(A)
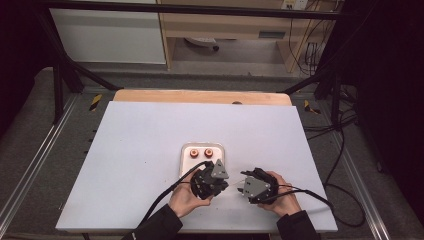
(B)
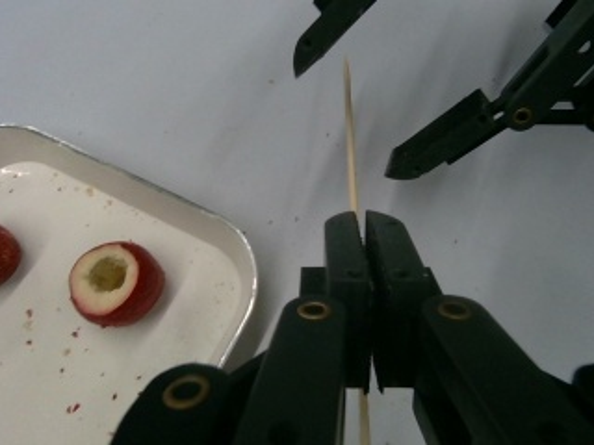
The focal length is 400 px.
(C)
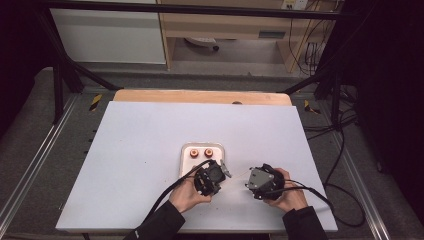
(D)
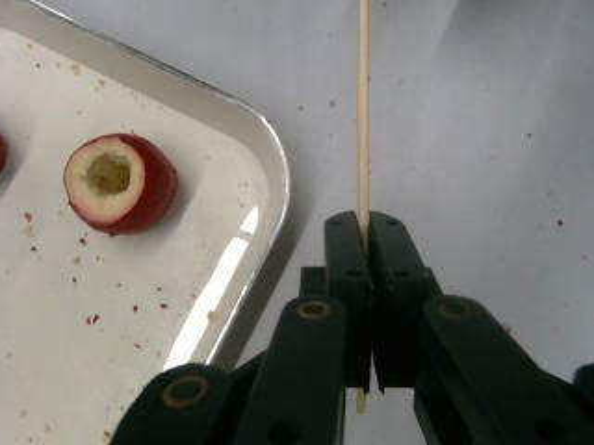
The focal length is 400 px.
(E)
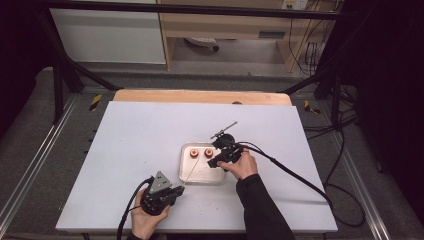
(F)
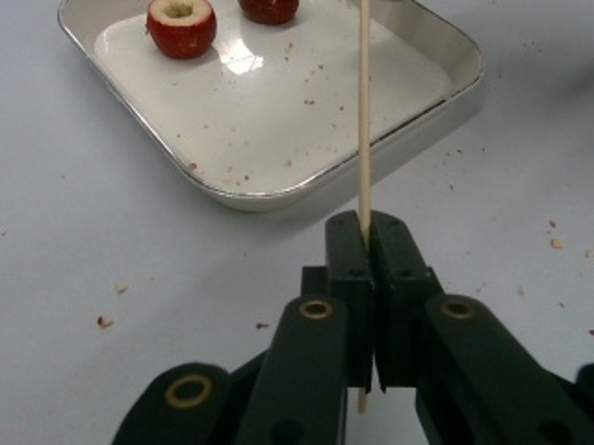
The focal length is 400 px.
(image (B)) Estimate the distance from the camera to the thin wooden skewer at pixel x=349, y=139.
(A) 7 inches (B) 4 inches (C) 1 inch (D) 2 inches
(A)
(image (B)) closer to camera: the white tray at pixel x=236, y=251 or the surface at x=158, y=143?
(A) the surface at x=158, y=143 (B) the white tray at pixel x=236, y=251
(B)
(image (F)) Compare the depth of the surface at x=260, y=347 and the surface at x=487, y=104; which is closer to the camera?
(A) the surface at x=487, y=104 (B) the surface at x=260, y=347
(B)
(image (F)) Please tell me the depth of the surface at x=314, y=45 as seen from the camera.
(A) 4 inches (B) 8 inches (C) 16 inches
(B)
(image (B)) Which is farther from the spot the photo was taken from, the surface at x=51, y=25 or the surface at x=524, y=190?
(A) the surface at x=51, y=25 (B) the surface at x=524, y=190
(A)
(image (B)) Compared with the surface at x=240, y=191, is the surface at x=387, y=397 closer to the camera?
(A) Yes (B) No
(A)
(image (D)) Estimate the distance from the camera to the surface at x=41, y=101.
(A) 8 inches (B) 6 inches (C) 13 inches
(B)
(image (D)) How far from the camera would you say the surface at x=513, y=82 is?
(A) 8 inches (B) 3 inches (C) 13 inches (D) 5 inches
(D)
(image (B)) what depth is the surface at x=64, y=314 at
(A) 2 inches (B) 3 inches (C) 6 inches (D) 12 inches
(C)
